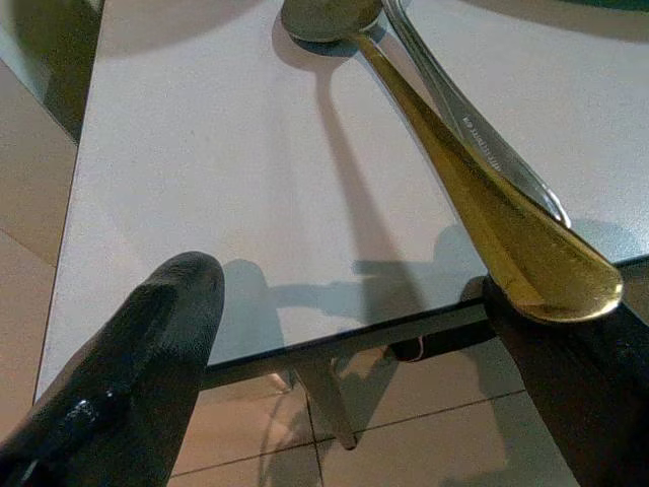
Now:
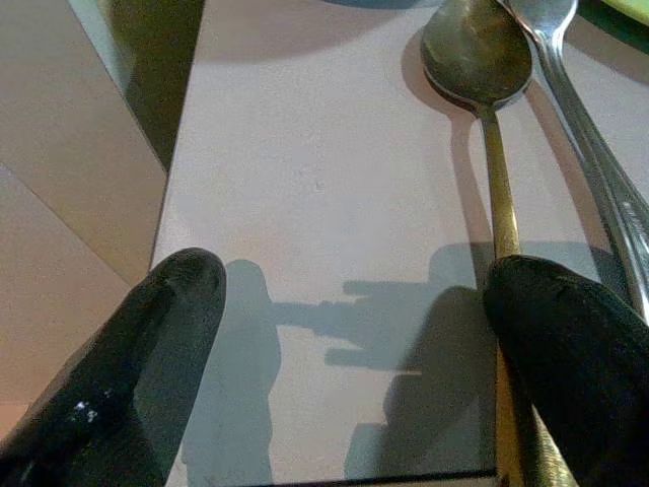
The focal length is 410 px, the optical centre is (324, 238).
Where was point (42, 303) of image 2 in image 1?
[15, 332]
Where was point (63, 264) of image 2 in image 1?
[26, 286]
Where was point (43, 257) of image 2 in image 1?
[4, 281]
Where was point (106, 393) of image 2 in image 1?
on the gripper
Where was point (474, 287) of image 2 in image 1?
moved
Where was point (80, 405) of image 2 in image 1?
on the gripper
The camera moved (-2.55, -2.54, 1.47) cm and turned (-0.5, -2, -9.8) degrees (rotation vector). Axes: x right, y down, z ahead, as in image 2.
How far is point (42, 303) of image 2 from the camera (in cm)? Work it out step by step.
Same point in image 1: (15, 332)
Lens distortion: small
Corrected for the turn = (15, 332) rotated by (0.5, 2, 9.8) degrees = (26, 275)
Shift in y = 275 - 303 = -28 px
Pixels from centre = 275 - 238 = 37 px
Depth = (focal length * move down - pixels from centre * move ahead) / shift = (410 * (-2.54) - 37 * 1.47) / (-28) = (-1041.4 - 54.39) / (-28) = -1095.79 / (-28) = 39.1 cm
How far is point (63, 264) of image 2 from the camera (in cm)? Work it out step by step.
Same point in image 1: (26, 286)
Lens distortion: small
Corrected for the turn = (26, 286) rotated by (0.5, 2, 9.8) degrees = (44, 232)
Shift in y = 232 - 264 = -32 px
Pixels from centre = 232 - 238 = -6 px
Depth = (focal length * move down - pixels from centre * move ahead) / shift = (410 * (-2.54) - (-6) * 1.47) / (-32) = (-1041.4 - (-8.82)) / (-32) = -1032.58 / (-32) = 32.3 cm
